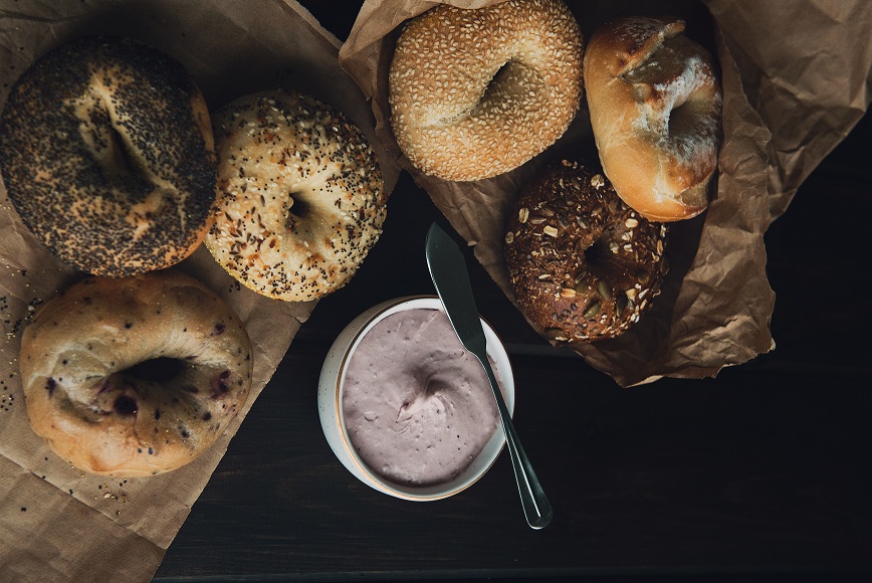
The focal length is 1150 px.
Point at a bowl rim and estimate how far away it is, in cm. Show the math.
Location: (341, 417)
Opposite edges: (399, 299), (427, 500)
Apparent span = √((427 − 399)² + (500 − 299)²) = 203 px
Actual span ≈ 9.3 cm
Distance = focal length × actual span ÷ apparent span = 1150 × 9.3 ÷ 203 = 52.7 cm
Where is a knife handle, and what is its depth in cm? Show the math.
Location: (520, 462)
Opposite edges: (484, 356), (542, 527)
Apparent span = √((542 − 484)² + (527 − 356)²) = 181 px
Actual span ≈ 8.6 cm
Distance = focal length × actual span ÷ apparent span = 1150 × 8.6 ÷ 181 = 54.6 cm
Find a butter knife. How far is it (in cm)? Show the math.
Location: (477, 344)
Opposite edges: (432, 226), (543, 525)
Apparent span = √((543 − 432)² + (525 − 226)²) = 319 px
Actual span ≈ 15.0 cm
Distance = focal length × actual span ÷ apparent span = 1150 × 15.0 ÷ 319 = 54.1 cm
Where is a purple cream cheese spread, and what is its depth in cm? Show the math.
Location: (416, 399)
Opposite edges: (400, 313), (432, 483)
Apparent span = √((432 − 400)² + (483 − 313)²) = 173 px
Actual span ≈ 8.1 cm
Distance = focal length × actual span ÷ apparent span = 1150 × 8.1 ÷ 173 = 53.8 cm
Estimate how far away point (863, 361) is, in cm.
64.3
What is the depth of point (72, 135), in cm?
46.4
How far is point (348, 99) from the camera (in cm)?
55.1
